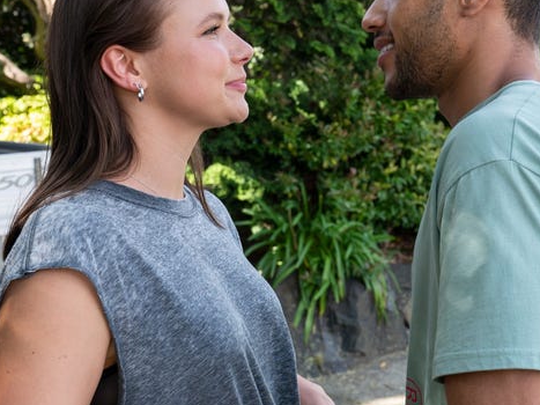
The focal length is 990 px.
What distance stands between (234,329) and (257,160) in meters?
5.28

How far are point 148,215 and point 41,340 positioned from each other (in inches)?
14.2

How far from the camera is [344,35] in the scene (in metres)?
6.83

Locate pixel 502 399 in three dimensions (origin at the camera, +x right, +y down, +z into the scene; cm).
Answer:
(30, 26, 127)

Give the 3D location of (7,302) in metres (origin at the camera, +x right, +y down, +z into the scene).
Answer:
(-0.40, 0.15, 1.57)

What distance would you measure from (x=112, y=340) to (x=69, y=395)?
13cm

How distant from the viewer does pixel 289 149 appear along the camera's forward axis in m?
6.92

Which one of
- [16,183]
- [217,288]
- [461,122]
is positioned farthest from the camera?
[16,183]

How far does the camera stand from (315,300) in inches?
260

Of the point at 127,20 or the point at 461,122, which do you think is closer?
the point at 461,122

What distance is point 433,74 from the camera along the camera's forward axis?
68.1 inches

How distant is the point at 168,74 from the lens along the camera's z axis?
73.9 inches

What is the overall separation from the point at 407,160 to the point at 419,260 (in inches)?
226

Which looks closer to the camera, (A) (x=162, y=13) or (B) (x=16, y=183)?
(A) (x=162, y=13)

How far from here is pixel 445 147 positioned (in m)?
1.46

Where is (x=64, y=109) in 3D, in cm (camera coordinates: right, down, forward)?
(-38, -17, 187)

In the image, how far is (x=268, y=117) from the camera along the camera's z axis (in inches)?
271

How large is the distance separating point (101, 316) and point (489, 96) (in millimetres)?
727

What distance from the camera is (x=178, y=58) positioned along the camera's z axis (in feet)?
6.17

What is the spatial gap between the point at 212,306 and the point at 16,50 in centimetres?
1542

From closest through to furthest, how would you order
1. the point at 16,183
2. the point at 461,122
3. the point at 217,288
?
the point at 461,122
the point at 217,288
the point at 16,183

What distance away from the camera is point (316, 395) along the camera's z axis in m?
2.14

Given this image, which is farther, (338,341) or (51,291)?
(338,341)
